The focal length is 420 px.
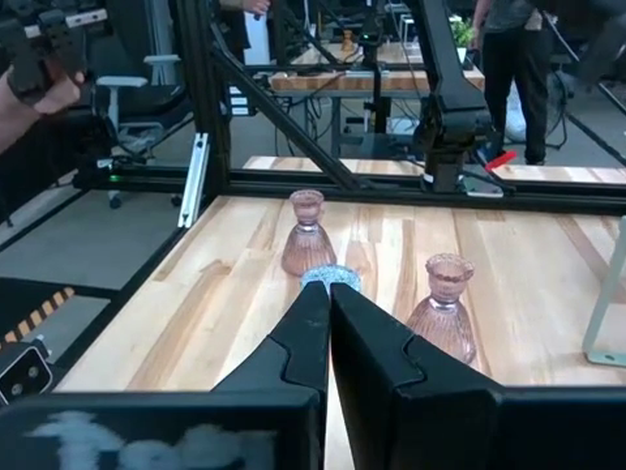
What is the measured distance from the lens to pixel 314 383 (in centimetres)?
6.0

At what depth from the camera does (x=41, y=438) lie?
0.033 meters

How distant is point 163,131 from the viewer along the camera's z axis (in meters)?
2.486

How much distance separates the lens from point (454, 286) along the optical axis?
1.166ft

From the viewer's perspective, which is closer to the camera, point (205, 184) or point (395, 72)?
point (205, 184)

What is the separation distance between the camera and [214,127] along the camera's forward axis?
0.646 meters

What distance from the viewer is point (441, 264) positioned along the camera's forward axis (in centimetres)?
36.6

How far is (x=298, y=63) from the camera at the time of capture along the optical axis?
6.038 feet

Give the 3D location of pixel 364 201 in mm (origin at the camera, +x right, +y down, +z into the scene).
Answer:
(79, -52, 665)

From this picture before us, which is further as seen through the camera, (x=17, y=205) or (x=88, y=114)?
(x=17, y=205)

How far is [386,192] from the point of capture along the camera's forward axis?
65.7 cm

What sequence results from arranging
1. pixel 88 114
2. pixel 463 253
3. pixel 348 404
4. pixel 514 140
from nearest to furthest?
1. pixel 348 404
2. pixel 463 253
3. pixel 88 114
4. pixel 514 140

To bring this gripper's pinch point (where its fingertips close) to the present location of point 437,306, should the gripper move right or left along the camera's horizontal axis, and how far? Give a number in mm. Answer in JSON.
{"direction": "right", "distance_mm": 103}

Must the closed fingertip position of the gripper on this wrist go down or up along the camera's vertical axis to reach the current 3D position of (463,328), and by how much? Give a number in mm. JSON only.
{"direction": "down", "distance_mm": 63}

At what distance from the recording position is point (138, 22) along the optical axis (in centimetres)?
279.9

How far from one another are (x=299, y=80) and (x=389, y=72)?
334 mm

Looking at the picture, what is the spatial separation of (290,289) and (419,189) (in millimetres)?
292

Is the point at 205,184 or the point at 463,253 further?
the point at 205,184

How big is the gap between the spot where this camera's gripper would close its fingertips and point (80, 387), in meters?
0.354

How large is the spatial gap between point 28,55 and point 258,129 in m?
1.648

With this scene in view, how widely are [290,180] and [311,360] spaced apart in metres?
0.656

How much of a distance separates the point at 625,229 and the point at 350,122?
2.462 metres

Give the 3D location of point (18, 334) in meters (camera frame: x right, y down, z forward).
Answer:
(-1.173, 0.398, 1.630)

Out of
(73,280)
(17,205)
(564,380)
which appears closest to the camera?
(564,380)

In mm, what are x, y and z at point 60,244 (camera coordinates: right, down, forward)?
(-1393, 54, 2272)

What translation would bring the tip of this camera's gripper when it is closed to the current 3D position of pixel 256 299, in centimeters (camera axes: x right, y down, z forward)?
(-6.9, 5.4, 36.1)

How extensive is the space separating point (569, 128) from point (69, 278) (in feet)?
12.551
